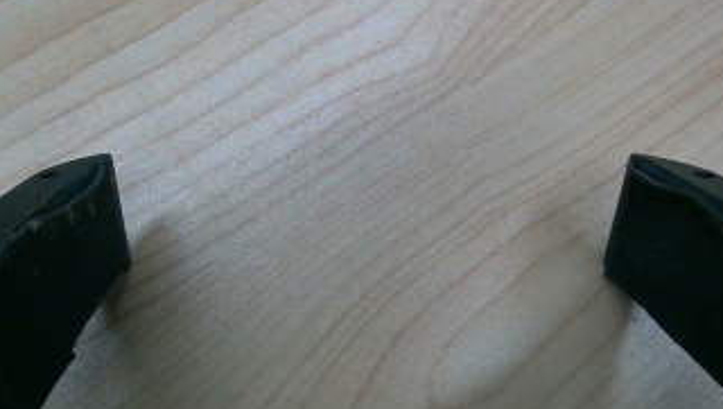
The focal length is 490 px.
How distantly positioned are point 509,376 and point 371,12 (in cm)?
8.5

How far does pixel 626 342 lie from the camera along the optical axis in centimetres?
9.3

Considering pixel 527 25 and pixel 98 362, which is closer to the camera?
pixel 98 362

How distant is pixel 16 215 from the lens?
2.39 inches

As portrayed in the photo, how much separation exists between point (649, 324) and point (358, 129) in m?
0.067

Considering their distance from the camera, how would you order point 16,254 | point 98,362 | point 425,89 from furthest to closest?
1. point 425,89
2. point 98,362
3. point 16,254

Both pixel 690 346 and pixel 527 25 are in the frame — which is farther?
pixel 527 25

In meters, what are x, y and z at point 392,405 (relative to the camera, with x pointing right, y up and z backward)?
(0.005, -0.035, -0.087)

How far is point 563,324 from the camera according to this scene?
0.094 m

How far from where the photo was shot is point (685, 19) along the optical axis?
122 mm

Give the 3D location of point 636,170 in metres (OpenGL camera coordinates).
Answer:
(0.043, 0.005, -0.079)

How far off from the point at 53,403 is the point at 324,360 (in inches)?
1.88

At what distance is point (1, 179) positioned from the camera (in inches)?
3.77

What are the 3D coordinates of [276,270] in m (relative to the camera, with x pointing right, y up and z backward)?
(-0.016, -0.012, -0.094)

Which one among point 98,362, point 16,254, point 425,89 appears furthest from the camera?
point 425,89

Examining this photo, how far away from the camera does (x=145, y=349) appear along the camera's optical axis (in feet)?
0.285

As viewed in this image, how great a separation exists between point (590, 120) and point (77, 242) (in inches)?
4.05

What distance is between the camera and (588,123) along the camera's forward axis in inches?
4.31

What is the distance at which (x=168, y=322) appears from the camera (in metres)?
0.089

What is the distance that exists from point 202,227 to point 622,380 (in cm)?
8.2

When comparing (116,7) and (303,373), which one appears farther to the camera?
(116,7)

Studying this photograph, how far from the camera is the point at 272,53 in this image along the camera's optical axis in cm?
11.1
